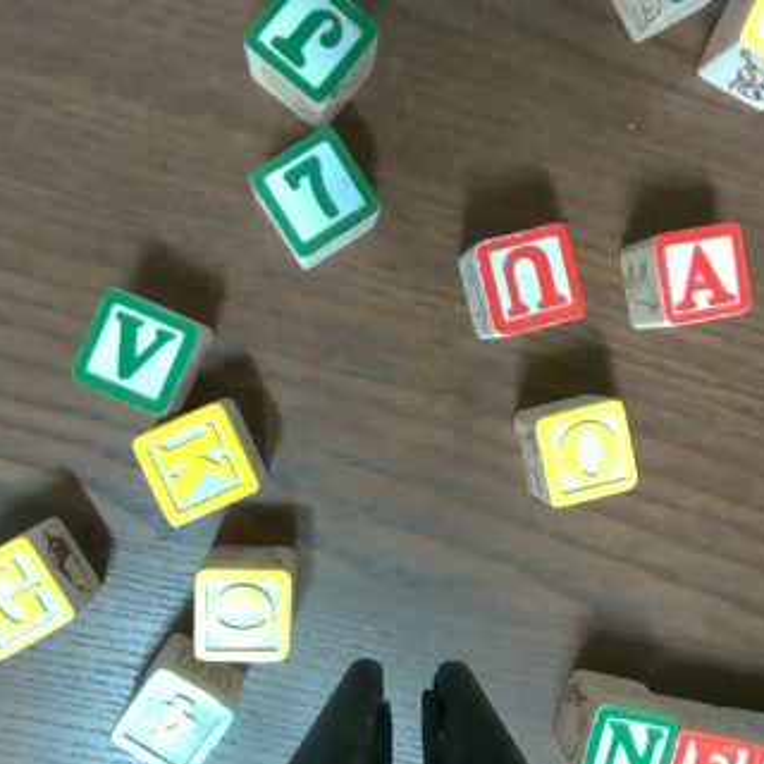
If someone blew on the yellow cube at (196,454) from the side facing away from the middle of the photo, which way would it drift in the image, right or left?
Answer:
right
Starting at the yellow-topped end cube at (574,430) in the picture, which horizontal direction leads toward the yellow cube at (196,454), left or right?
Answer:
left
